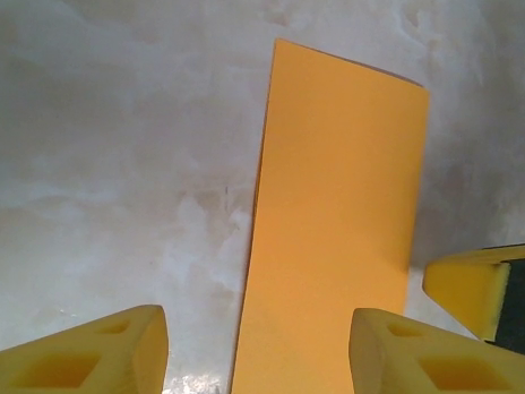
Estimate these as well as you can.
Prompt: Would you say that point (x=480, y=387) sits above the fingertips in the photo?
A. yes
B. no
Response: B.

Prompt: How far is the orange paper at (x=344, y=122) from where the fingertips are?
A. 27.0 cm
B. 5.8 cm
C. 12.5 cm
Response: C.

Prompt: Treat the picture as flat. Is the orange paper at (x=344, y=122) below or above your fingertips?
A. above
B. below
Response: A.

